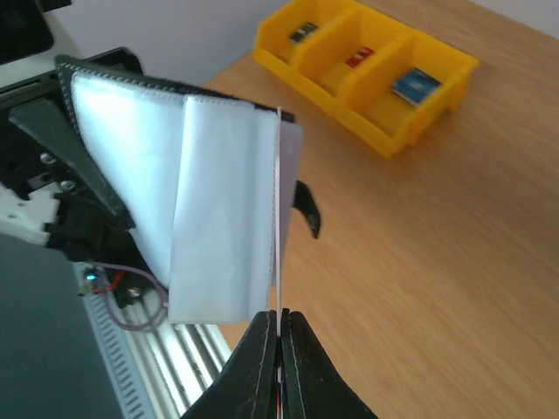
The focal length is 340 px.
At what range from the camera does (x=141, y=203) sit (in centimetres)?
15.5

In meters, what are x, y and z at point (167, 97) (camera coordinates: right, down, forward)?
(-0.043, -0.043, 0.135)

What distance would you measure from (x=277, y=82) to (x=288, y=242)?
336 mm

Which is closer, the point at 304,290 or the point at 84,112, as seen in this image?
the point at 84,112

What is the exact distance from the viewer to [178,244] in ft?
0.464

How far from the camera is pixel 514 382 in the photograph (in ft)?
1.218

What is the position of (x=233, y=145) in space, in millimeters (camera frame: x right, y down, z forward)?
(-17, -23, 131)

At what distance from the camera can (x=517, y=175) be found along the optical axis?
0.469 meters

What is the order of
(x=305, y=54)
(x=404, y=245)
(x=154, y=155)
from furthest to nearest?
1. (x=305, y=54)
2. (x=404, y=245)
3. (x=154, y=155)

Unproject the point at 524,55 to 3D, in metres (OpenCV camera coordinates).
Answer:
(0.402, -0.247, 0.552)

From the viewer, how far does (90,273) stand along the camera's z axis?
0.565m

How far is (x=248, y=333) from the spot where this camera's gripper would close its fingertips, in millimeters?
21

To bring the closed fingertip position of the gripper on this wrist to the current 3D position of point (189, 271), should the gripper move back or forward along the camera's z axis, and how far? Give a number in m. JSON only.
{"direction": "forward", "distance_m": 0.048}

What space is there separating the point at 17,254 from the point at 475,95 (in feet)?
2.826

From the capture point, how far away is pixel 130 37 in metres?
0.653

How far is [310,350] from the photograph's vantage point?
0.068m

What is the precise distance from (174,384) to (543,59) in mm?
742

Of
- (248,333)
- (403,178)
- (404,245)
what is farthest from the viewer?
(403,178)

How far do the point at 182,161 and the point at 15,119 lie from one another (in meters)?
0.104

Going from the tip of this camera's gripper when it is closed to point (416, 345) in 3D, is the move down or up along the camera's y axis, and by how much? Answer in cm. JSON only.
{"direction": "down", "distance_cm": 13.3}

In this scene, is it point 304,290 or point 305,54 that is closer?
point 304,290

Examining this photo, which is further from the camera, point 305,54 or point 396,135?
point 305,54

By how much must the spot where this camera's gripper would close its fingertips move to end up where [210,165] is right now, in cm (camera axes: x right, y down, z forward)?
(-2.6, -5.0, 3.6)

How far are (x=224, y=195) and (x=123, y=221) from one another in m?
0.060

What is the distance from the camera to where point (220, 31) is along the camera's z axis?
0.746 meters

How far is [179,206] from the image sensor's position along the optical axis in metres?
0.136

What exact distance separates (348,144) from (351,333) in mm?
294
